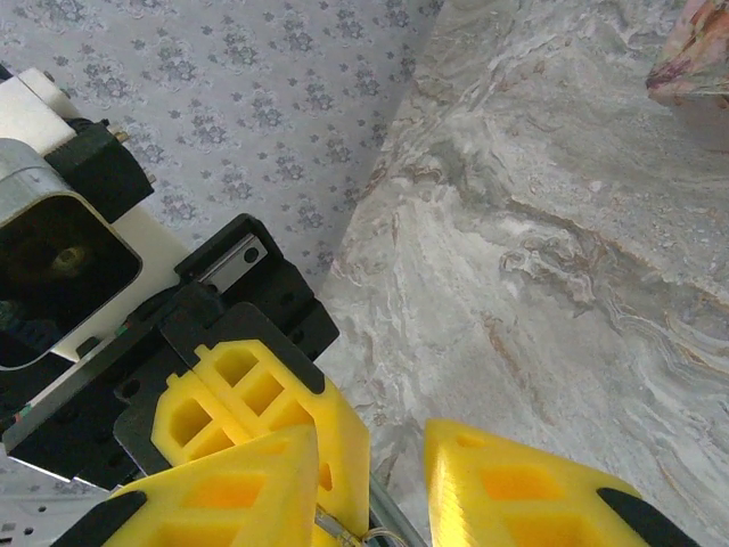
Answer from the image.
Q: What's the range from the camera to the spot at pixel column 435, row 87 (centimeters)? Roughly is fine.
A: 60
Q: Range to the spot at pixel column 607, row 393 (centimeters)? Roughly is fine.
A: 33
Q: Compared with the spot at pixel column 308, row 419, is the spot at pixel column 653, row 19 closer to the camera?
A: Nope
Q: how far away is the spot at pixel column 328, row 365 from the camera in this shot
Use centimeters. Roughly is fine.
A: 62
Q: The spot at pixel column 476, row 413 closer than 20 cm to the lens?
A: Nope
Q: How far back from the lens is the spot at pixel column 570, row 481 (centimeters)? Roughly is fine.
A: 6
